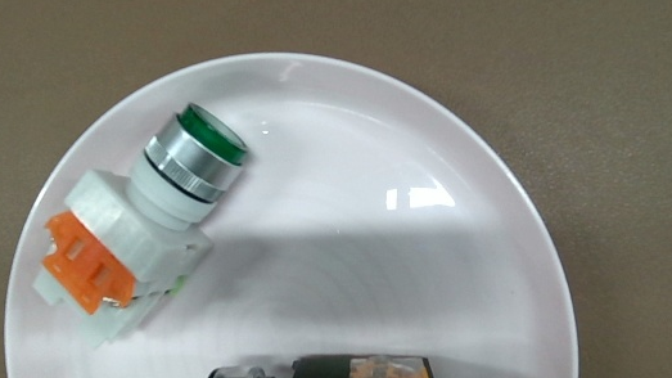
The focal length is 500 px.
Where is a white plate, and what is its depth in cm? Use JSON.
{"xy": [373, 230], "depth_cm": 16.3}
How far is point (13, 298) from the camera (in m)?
0.17
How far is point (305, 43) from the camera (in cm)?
16.7
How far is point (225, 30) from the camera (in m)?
0.17
